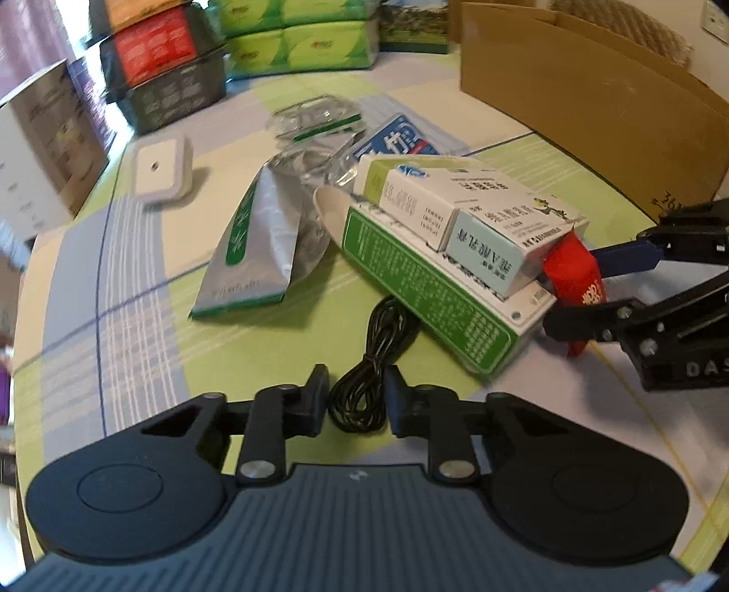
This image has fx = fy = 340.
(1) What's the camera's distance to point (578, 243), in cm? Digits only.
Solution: 15.8
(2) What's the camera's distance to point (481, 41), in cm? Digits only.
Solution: 29.8
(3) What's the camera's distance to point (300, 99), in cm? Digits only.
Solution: 39.4
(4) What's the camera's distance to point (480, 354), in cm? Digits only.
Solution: 14.5
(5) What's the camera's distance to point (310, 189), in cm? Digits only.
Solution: 23.3
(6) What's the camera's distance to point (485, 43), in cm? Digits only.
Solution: 29.4
